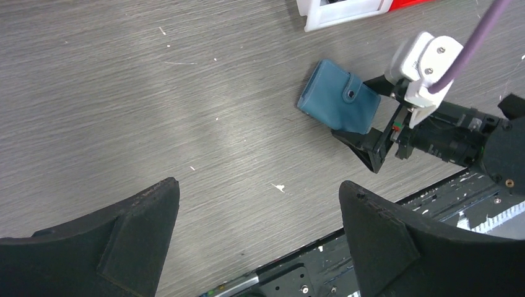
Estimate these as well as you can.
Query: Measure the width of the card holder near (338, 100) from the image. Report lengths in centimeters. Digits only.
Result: 7.5
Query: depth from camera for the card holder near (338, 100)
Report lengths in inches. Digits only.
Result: 13.9
